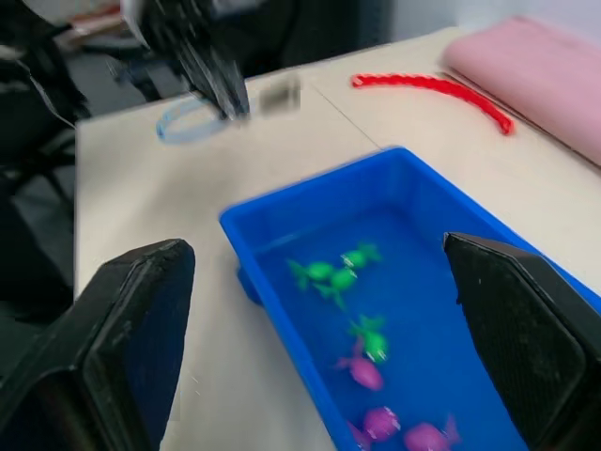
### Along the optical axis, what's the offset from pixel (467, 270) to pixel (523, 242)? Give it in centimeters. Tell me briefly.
Roughly 16.8 cm farther from the camera.

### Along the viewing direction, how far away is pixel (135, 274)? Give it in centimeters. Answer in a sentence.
It's 6.8 cm away.

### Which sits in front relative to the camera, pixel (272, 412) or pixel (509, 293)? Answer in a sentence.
Pixel (509, 293) is in front.

